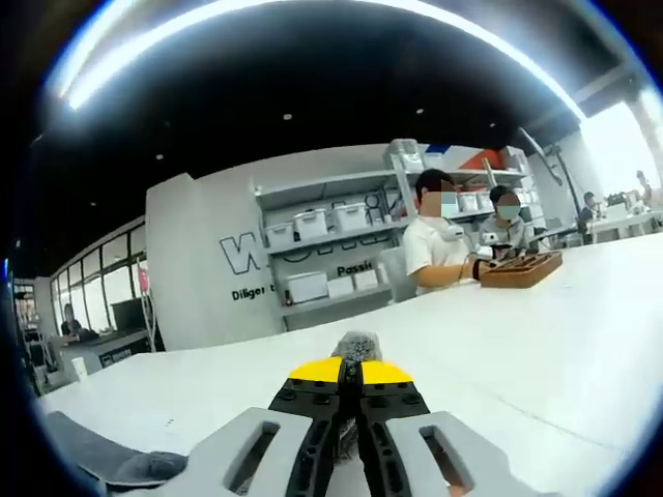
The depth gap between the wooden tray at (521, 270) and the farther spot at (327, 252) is 6.6 ft.
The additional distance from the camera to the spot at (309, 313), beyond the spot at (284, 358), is 6.1 ft.
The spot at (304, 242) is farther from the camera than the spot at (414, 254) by 2.8 ft.
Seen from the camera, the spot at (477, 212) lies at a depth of 7.9 ft.
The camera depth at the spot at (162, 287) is 6.7 ft.
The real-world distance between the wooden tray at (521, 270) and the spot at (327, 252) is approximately 7.2 ft.
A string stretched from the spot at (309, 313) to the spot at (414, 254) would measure 5.4 ft.
